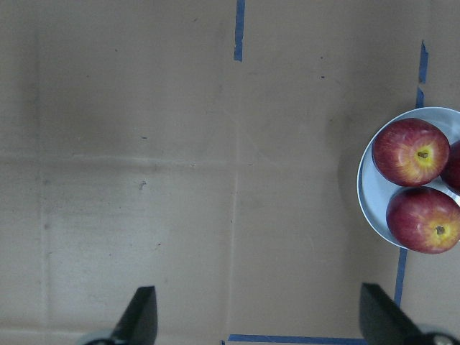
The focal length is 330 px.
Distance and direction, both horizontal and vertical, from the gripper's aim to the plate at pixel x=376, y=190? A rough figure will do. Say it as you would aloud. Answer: one hundred seventy-two millimetres to the right, eight millimetres up
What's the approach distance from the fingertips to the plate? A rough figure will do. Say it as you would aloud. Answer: two hundred seventy-two millimetres
